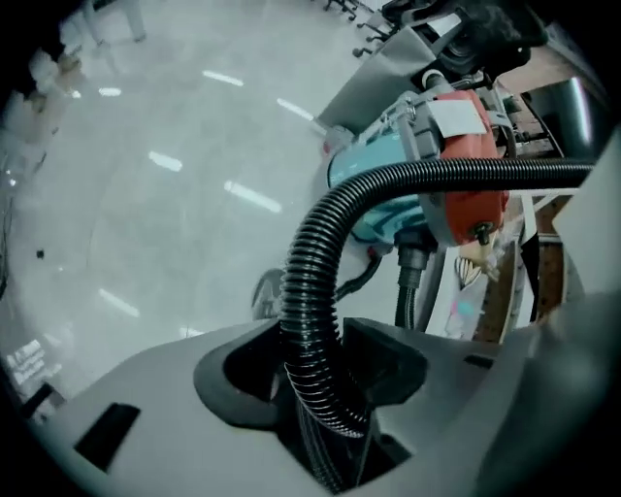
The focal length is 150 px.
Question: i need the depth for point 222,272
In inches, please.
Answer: 15.0

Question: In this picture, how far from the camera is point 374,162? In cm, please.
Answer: 23.3

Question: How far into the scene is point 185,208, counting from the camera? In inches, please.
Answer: 12.9

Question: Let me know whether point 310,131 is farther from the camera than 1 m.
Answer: No.

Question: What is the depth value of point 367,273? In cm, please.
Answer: 57.7

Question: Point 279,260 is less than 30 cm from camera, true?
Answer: No.

